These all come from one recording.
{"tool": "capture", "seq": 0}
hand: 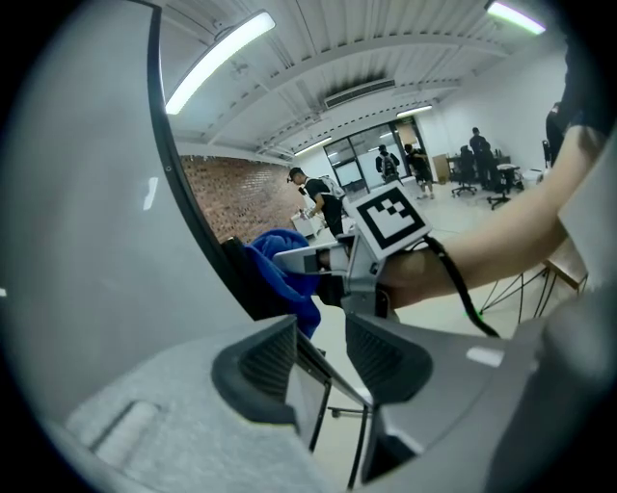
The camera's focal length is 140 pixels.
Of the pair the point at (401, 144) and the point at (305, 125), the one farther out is the point at (401, 144).
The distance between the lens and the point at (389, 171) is 2.90m.
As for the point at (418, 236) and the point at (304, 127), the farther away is the point at (304, 127).
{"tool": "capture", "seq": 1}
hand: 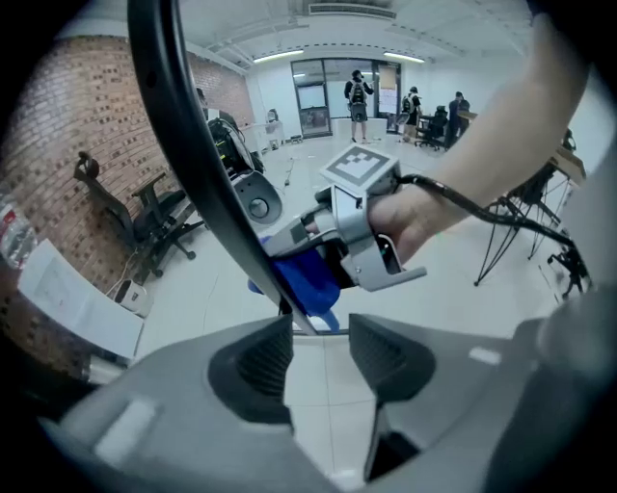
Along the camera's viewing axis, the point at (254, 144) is 2.63m out.
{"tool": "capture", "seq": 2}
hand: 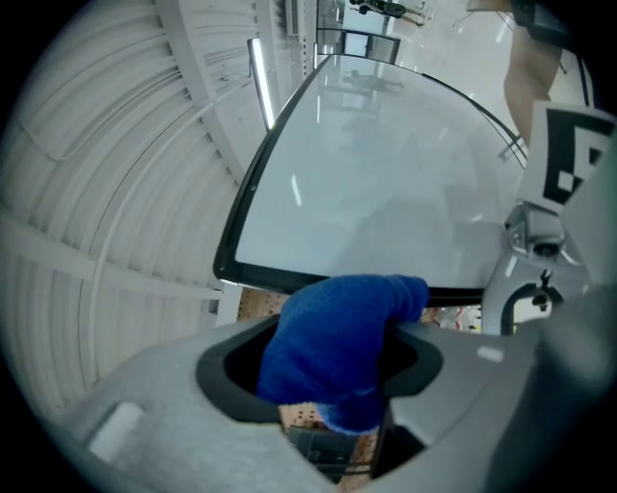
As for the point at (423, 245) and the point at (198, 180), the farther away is the point at (198, 180).
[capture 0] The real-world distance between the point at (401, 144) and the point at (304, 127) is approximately 3.45m.
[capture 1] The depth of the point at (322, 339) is 0.50m.
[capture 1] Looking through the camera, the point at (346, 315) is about 0.55m away.
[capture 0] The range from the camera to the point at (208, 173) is 1.64m.
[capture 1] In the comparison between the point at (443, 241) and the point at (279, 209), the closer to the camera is the point at (443, 241).
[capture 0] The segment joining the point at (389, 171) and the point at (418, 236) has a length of 3.63m.
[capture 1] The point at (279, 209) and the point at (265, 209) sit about 0.11m from each other.
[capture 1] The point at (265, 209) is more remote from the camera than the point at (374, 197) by 0.93m.
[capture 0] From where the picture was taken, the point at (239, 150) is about 2.33m away.
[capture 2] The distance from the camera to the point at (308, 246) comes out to 0.12m.
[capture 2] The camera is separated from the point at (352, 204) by 0.13m.
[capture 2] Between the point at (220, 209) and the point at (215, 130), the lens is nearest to the point at (215, 130).
